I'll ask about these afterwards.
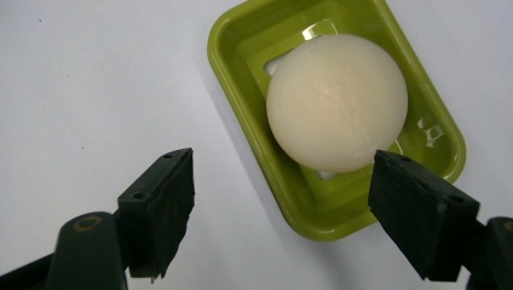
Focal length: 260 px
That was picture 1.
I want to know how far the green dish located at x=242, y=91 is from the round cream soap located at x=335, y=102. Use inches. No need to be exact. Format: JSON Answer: {"result_in": 2}
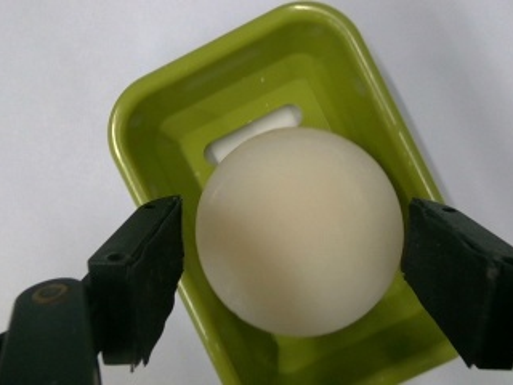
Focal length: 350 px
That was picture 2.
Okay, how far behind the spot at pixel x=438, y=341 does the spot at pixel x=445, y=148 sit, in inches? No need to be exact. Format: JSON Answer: {"result_in": 1}
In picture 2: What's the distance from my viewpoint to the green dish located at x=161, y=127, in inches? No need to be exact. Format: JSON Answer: {"result_in": 5}
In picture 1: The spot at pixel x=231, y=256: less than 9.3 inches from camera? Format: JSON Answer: {"result": true}
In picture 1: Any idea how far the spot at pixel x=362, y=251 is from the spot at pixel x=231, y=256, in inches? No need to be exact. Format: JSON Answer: {"result_in": 3}
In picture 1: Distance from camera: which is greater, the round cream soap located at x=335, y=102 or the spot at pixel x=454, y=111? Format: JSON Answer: {"result": "spot at pixel x=454, y=111"}
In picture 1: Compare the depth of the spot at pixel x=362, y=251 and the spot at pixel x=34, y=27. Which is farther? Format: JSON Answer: {"result": "spot at pixel x=34, y=27"}
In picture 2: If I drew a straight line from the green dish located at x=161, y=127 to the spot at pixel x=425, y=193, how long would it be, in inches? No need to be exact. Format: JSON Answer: {"result_in": 4}
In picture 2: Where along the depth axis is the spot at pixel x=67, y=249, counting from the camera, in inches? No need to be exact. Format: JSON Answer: {"result_in": 6}
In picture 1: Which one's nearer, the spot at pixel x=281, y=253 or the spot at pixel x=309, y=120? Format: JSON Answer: {"result": "spot at pixel x=309, y=120"}
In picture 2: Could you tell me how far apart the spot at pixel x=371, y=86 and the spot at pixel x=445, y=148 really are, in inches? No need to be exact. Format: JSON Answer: {"result_in": 2}
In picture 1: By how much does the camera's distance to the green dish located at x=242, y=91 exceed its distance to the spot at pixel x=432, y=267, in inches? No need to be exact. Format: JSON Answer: {"result_in": 3}
